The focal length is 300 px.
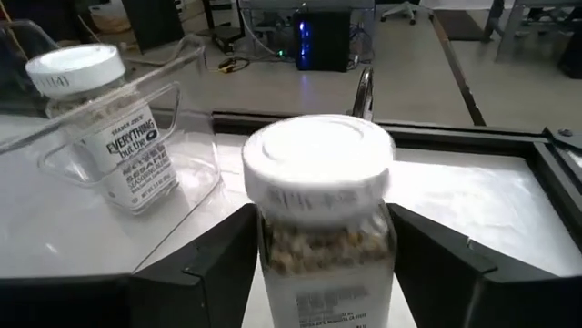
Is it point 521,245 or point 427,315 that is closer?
point 427,315

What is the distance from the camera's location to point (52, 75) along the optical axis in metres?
0.154

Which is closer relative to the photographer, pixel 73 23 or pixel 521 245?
pixel 521 245

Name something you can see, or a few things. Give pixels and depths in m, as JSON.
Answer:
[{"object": "white-lidded spice jar", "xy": [317, 219], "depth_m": 0.081}]

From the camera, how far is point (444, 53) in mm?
2642

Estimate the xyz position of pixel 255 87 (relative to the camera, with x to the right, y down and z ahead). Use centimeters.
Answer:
(-32.0, -61.0, 235.8)

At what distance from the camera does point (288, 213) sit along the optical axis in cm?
8.1

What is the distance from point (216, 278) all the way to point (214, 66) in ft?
9.711

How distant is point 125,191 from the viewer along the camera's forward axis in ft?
0.661

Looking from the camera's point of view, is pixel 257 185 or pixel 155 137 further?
pixel 155 137

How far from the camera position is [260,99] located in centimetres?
218.5

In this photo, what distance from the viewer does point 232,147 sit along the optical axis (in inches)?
11.67

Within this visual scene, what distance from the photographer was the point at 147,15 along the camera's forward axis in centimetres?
257.5

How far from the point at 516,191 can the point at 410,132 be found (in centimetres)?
9.1

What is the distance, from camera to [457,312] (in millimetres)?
65

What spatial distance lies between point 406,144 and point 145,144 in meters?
0.215

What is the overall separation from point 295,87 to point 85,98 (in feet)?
7.338

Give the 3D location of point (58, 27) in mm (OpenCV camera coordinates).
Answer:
(-1720, -992, 2125)
